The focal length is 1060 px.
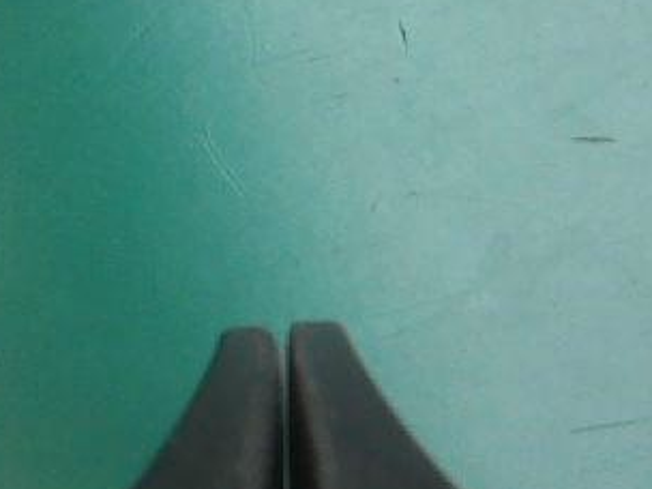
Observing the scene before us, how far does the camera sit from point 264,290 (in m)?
0.242

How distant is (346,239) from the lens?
0.802 ft

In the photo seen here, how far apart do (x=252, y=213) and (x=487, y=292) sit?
0.184 ft

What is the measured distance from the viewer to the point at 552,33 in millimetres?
256

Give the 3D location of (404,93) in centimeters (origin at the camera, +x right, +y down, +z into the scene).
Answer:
(1.9, -3.6, 25.3)

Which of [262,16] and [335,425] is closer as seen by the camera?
[335,425]

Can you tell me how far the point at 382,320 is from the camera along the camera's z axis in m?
0.239

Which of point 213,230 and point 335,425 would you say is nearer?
point 335,425

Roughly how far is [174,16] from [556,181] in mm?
102

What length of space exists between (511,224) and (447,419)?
4.6cm

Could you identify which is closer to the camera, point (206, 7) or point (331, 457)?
point (331, 457)

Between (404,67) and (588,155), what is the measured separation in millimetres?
47

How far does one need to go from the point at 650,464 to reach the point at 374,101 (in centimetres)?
9.9

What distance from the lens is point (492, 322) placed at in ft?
0.781

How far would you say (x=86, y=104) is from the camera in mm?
257

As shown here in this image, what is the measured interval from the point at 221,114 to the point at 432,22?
0.056 meters

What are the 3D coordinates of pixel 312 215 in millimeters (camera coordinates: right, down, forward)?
(-3, -7, 246)

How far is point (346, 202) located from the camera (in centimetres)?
24.7

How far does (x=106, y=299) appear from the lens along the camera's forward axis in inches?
9.58

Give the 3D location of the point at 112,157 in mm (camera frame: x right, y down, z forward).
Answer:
(-51, -21, 253)

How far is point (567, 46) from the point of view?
0.255 metres
